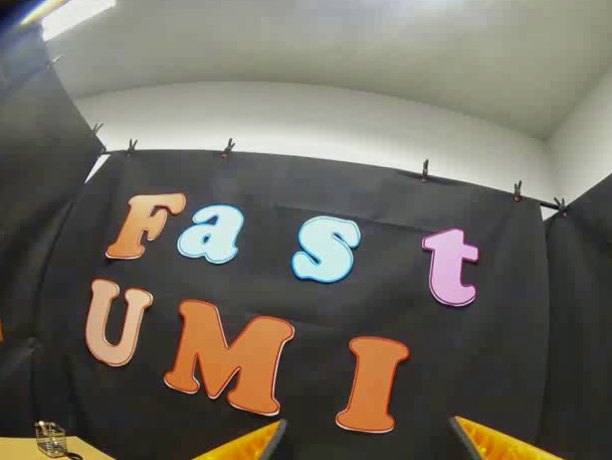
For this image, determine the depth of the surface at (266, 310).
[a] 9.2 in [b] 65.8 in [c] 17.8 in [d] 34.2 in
d

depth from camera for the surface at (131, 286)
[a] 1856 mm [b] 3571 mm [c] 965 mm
c

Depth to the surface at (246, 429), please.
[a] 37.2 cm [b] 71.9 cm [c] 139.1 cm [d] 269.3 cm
b

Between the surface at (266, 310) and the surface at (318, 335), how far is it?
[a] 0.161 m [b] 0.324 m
a

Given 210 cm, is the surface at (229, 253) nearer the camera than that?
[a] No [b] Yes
b

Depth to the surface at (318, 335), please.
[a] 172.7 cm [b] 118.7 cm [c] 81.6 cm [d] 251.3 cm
c

